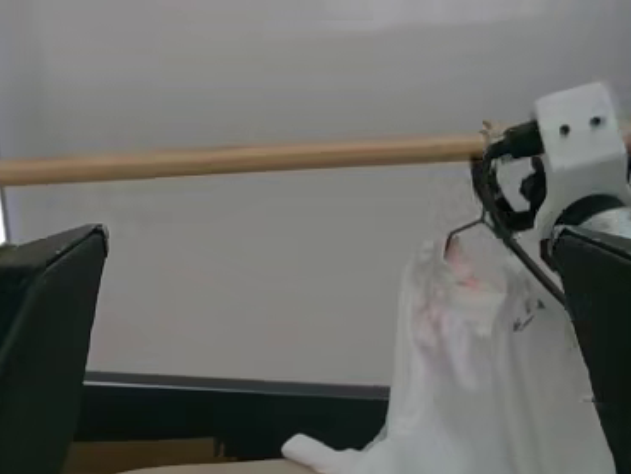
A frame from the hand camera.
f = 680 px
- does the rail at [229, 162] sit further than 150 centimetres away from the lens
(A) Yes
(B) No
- B
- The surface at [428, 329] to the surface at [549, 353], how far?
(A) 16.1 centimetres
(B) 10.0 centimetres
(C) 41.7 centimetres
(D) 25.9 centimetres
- B
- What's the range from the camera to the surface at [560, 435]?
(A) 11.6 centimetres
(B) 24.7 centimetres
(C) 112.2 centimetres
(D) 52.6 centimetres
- D
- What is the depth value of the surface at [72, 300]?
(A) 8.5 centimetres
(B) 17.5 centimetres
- A
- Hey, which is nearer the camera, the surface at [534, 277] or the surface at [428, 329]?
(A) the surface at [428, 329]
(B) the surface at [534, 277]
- B
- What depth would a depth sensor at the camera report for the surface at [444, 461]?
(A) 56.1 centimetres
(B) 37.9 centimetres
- A
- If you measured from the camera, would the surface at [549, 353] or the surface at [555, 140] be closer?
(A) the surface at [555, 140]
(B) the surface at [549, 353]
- A
